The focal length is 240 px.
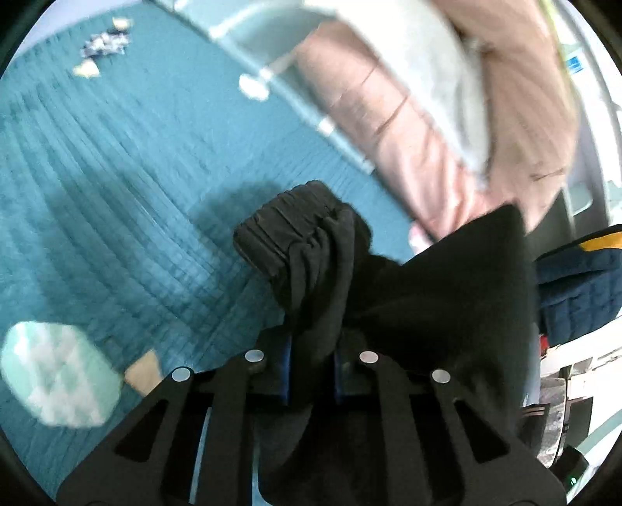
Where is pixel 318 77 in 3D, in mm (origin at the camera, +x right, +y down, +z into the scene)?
(8, -197, 219)

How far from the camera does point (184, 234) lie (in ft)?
0.461

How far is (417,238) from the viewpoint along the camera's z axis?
0.312 m

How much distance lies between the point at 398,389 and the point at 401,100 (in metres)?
0.273

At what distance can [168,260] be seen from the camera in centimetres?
12.9

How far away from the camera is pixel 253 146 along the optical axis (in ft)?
0.647

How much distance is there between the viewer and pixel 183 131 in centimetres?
15.9

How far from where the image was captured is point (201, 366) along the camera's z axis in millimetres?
119

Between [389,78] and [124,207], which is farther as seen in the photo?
[389,78]

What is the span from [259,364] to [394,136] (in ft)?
0.871

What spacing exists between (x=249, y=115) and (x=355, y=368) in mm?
233

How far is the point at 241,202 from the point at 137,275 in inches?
3.68

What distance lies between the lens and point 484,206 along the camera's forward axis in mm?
273

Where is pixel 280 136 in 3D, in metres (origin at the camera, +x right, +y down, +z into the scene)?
(-0.031, -0.117, 0.222)

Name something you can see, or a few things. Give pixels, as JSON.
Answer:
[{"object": "ribbed cuff", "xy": [288, 230]}]

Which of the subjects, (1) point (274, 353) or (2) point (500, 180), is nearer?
(1) point (274, 353)

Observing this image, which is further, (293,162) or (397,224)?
(397,224)

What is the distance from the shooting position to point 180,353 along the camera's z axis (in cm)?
11.4
